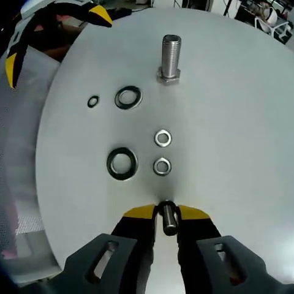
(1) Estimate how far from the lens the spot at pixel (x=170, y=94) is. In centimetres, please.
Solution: 14.9 centimetres
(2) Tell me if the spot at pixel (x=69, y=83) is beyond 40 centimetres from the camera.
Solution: no
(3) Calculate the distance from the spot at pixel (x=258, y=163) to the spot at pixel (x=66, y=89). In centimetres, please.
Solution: 30.7 centimetres
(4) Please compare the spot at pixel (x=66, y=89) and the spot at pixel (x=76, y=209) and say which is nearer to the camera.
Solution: the spot at pixel (x=76, y=209)
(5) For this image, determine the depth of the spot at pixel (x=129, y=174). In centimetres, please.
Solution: 13.3 centimetres
